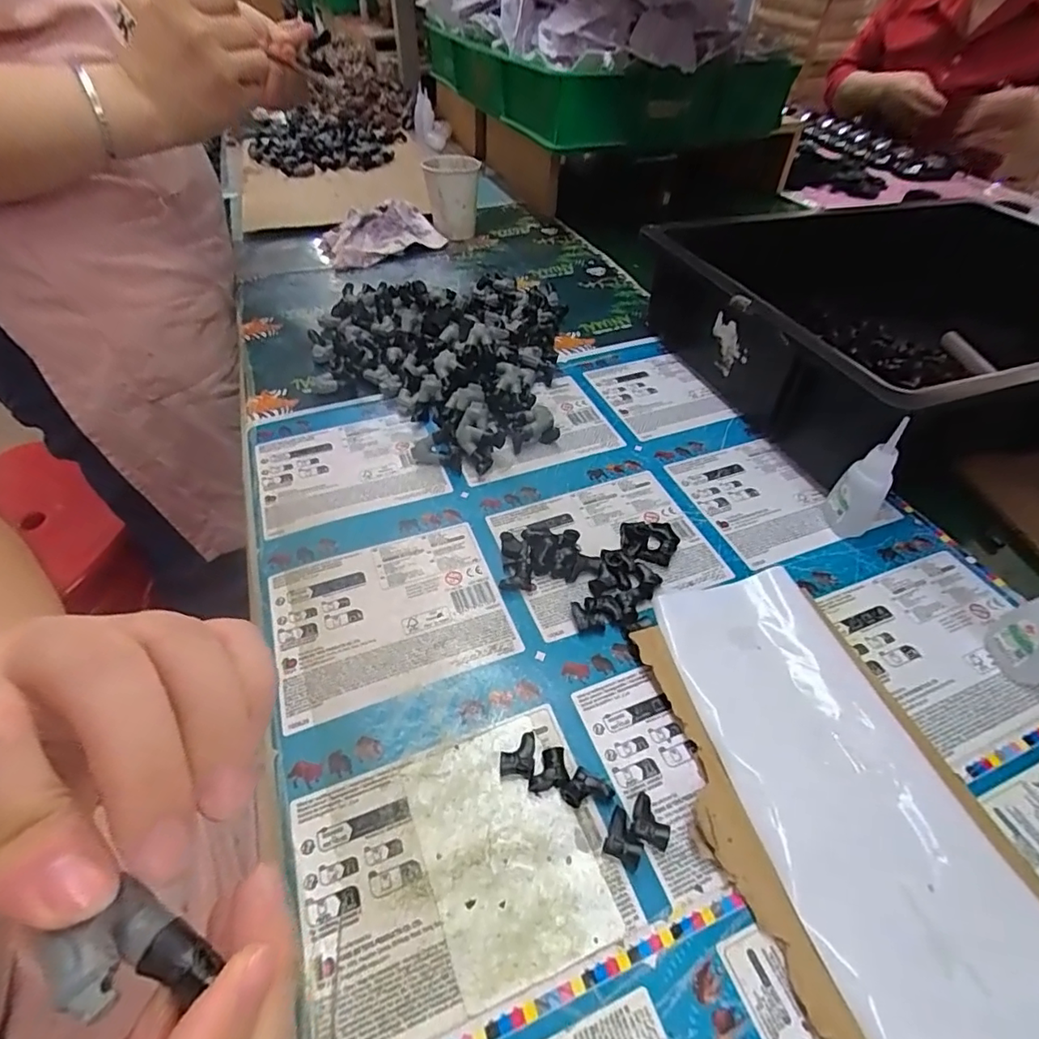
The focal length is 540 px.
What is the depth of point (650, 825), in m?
0.241
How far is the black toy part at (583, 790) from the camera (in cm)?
25.3
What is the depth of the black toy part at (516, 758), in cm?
26.5
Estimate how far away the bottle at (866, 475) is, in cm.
35.1
